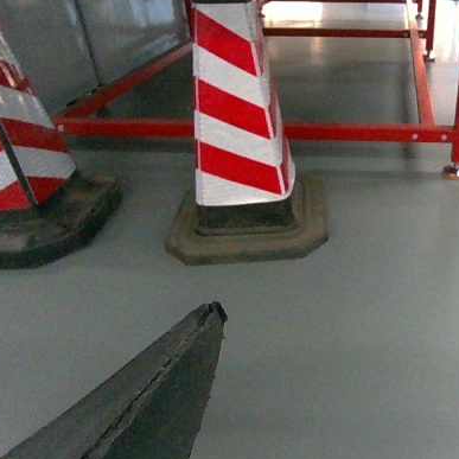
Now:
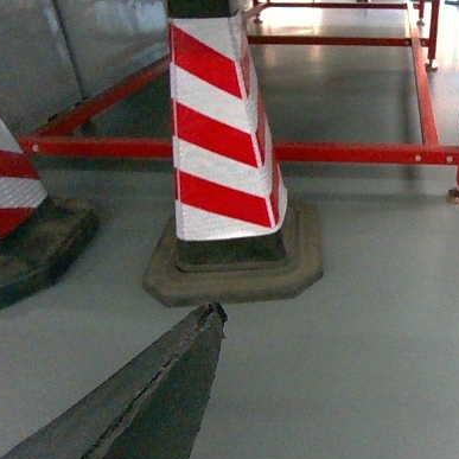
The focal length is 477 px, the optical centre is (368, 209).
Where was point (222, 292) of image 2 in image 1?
[237, 252]
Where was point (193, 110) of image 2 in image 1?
[213, 86]
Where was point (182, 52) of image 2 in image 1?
[204, 34]
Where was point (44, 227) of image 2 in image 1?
[74, 196]
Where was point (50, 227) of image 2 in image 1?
[79, 196]
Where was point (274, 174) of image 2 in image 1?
[284, 147]
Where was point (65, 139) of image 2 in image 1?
[88, 120]
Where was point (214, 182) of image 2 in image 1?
[230, 152]
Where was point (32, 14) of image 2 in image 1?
[54, 7]
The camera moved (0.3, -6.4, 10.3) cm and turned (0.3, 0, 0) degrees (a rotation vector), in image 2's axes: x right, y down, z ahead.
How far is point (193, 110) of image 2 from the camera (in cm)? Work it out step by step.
In image 1: (213, 86)
Lens distortion: small
Without the rotation = (213, 86) rotated by (-0.3, 0, 0) degrees = (213, 89)
Shift in y = 89 - 110 = -21 px
Pixels from centre = 89 - 209 = -120 px
Depth = (focal length × move down - pixels from centre × move ahead) / shift = (477 × (-6.4) - (-120) × 10.3) / (-21) = (-3052.8 - (-1236)) / (-21) = -1816.8 / (-21) = 86.5 cm
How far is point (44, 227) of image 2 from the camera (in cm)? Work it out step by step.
In image 1: (74, 196)
Lens distortion: small
Without the rotation = (74, 196) rotated by (-0.3, 0, 0) degrees = (74, 198)
Shift in x = 74 - 44 = 30 px
Pixels from centre = 74 - 368 = -294 px
Depth = (focal length × move right - pixels from centre × move ahead) / shift = (477 × 0.3 - (-294) × 10.3) / 30 = (143.1 - (-3028.2)) / 30 = 3171.3 / 30 = 105.7 cm
